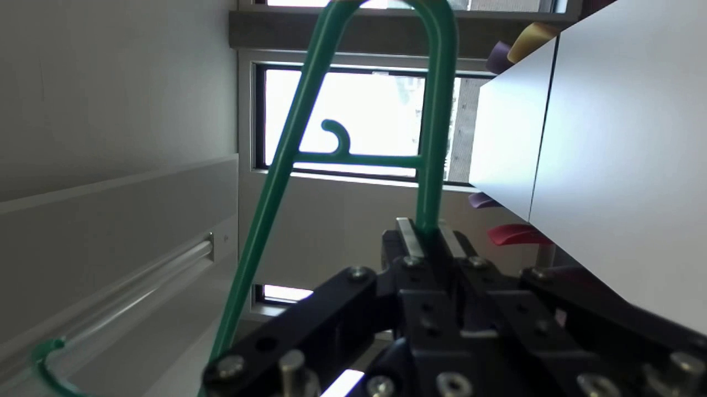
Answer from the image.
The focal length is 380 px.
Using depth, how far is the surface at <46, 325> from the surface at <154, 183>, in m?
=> Roughly 0.69 m
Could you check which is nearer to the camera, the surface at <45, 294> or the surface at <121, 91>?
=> The surface at <45, 294>
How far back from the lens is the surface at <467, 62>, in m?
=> Roughly 3.16 m
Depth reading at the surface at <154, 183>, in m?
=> Roughly 1.74 m
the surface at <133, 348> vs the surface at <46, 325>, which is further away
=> The surface at <133, 348>
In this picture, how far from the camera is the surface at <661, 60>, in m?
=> Roughly 0.85 m
